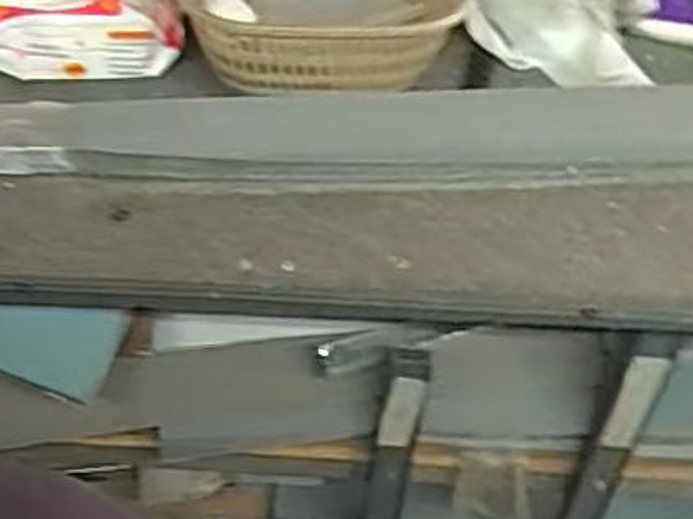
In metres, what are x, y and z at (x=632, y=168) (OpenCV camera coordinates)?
(0.180, -0.057, 0.617)

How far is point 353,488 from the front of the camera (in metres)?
0.847

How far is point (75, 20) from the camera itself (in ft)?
2.080

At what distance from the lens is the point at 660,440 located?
28.81 inches

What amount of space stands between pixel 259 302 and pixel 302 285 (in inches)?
1.04

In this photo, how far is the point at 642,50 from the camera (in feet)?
2.429

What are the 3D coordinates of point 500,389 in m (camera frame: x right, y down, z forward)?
(0.113, 0.095, 0.713)

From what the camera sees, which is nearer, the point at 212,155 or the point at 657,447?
the point at 212,155

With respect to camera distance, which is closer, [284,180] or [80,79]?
[284,180]

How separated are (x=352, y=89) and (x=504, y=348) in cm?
21.6

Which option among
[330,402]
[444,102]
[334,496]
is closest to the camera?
[444,102]

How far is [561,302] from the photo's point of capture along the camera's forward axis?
0.544 m

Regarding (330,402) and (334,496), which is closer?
(330,402)

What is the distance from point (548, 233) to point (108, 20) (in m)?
0.321

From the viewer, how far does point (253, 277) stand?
0.544 meters

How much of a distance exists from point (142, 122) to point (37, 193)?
3.20 inches

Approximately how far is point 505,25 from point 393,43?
14.0cm

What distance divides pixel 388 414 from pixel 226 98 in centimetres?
25.0

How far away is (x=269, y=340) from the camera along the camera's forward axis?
692 millimetres

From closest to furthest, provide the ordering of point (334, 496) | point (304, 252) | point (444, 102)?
1. point (304, 252)
2. point (444, 102)
3. point (334, 496)

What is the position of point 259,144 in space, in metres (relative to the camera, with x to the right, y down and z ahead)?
(-0.055, -0.073, 0.602)

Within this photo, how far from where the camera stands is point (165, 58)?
66.3cm

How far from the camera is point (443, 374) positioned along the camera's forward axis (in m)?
0.707
